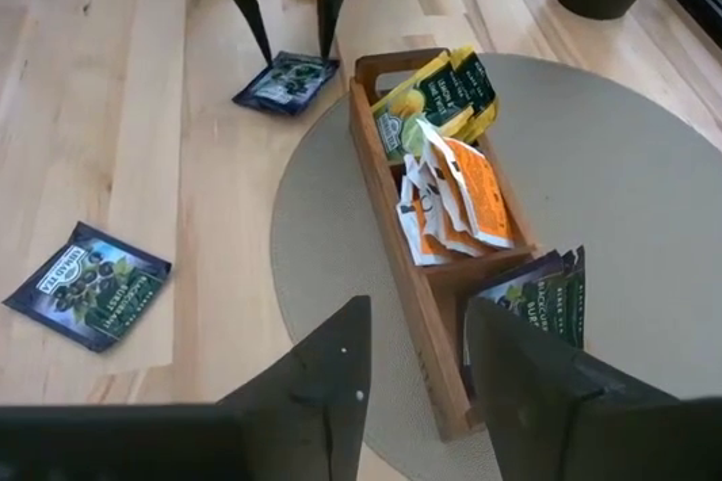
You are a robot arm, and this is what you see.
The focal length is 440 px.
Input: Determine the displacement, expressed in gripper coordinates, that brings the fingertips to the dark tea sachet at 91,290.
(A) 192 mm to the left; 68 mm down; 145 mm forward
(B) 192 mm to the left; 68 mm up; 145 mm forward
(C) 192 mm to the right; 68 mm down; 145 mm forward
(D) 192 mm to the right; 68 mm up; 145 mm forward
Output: (A) 192 mm to the left; 68 mm down; 145 mm forward
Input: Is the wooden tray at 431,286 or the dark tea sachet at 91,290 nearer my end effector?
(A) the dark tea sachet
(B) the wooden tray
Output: (B) the wooden tray
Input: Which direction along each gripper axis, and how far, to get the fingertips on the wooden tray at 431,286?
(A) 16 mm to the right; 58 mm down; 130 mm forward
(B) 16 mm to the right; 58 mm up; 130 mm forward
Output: (A) 16 mm to the right; 58 mm down; 130 mm forward
